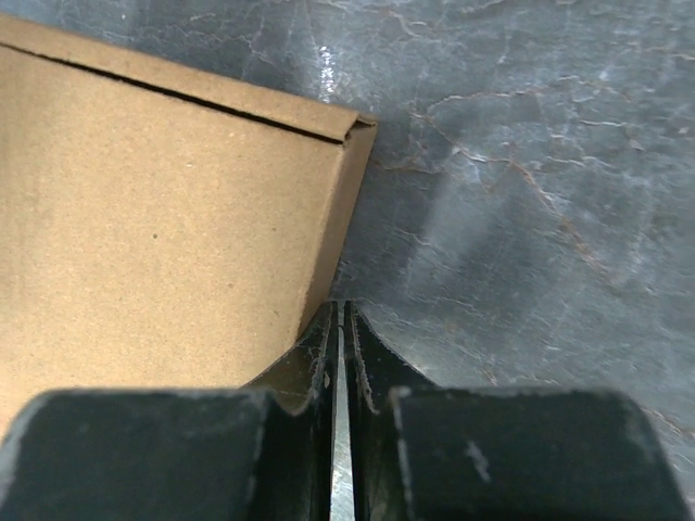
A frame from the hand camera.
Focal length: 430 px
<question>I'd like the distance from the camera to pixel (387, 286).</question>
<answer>15.0 centimeters</answer>
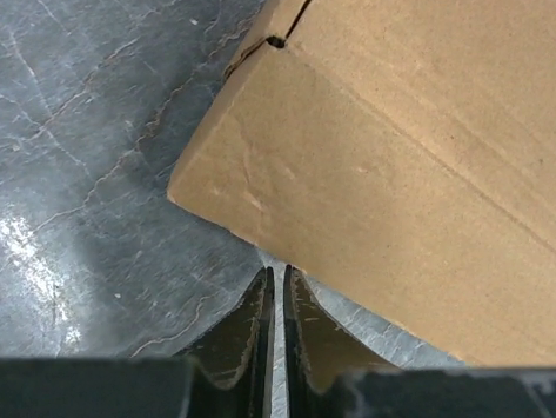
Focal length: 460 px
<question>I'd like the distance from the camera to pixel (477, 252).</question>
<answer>14.0 centimeters</answer>
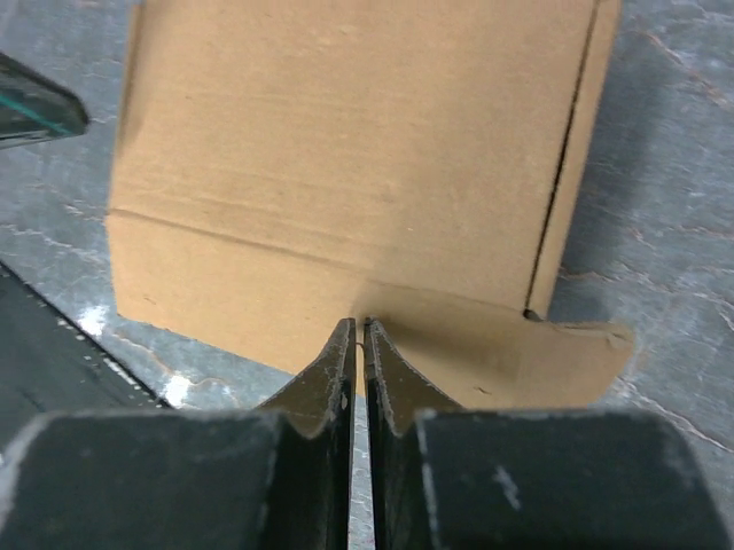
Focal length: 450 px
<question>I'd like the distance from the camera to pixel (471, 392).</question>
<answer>14.4 centimeters</answer>
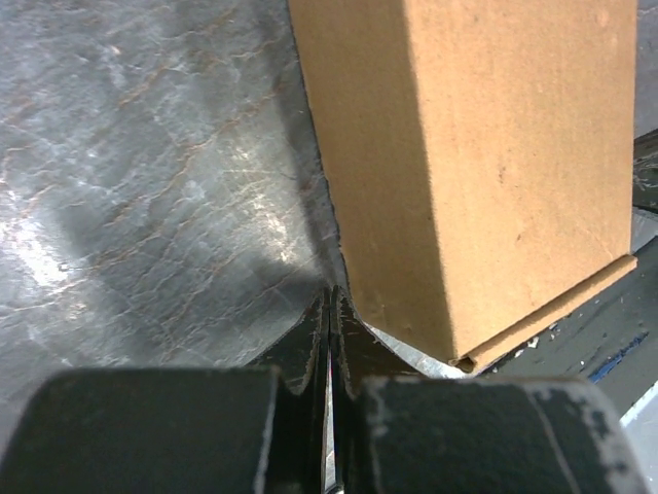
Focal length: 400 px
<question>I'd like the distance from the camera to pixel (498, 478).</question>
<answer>2.9 centimeters</answer>
